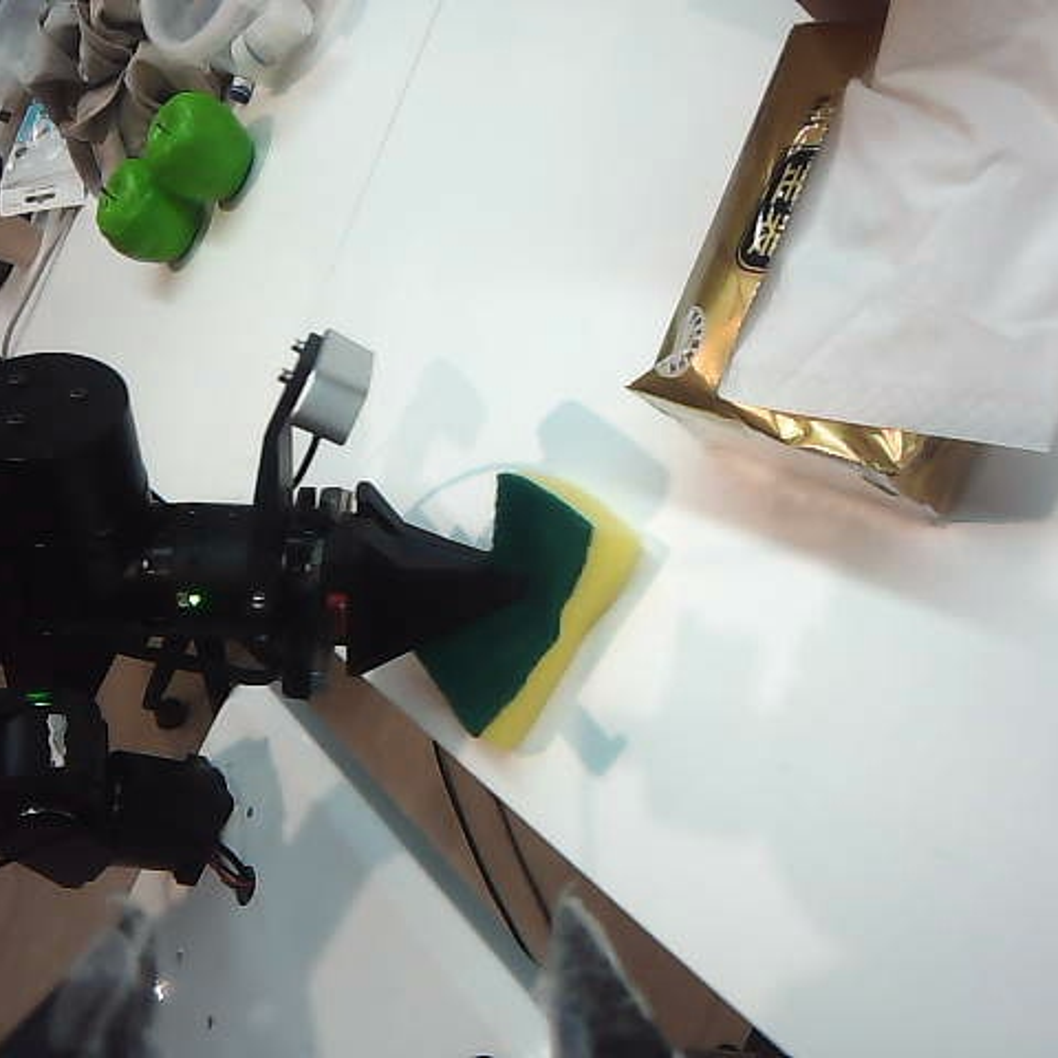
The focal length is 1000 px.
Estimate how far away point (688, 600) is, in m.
0.37
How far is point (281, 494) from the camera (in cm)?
38.7
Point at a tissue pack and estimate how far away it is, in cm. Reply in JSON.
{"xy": [909, 468], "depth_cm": 28.0}
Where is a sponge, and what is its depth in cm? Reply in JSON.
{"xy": [497, 671], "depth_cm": 42.3}
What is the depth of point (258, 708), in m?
0.58
